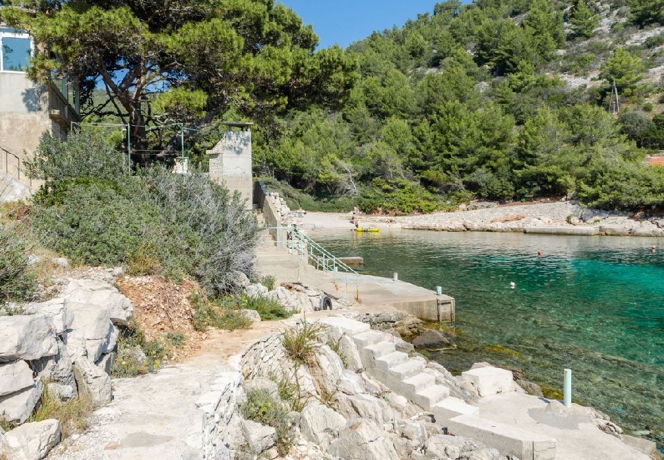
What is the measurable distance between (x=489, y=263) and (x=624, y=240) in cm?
1592

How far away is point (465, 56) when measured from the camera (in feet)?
243

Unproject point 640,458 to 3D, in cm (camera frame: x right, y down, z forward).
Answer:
(404, 299, 695)

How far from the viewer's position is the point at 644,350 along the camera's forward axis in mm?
12714

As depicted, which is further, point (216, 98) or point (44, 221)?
point (216, 98)

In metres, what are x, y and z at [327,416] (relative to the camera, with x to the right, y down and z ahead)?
(-0.07, 2.44, 6.69)

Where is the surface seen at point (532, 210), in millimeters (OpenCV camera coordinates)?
(18351, -1833, 47007)

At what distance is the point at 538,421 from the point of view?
7.97 m

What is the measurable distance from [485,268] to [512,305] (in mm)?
7444

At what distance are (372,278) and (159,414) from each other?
1359cm

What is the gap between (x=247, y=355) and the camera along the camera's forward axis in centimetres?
738

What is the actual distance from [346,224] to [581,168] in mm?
21881

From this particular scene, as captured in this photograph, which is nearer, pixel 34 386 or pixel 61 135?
pixel 34 386

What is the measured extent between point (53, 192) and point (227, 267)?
404cm

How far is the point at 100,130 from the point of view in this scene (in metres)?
17.5

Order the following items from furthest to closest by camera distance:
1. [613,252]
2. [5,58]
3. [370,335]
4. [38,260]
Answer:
[613,252] → [5,58] → [370,335] → [38,260]

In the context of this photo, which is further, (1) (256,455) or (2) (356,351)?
(2) (356,351)

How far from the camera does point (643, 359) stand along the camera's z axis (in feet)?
39.6

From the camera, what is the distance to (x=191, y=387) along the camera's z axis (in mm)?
5839

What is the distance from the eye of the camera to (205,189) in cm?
1184

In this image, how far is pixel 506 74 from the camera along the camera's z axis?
76535mm

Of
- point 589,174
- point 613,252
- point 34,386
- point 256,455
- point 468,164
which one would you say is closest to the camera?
point 34,386

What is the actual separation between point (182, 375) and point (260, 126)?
55.6 feet
